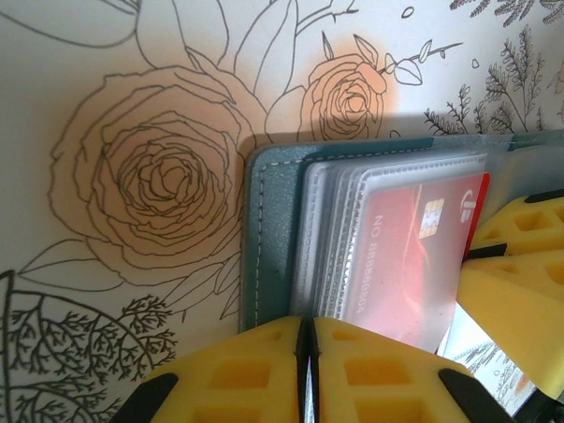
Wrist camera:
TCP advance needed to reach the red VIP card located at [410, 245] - 0.013 metres
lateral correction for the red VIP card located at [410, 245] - right
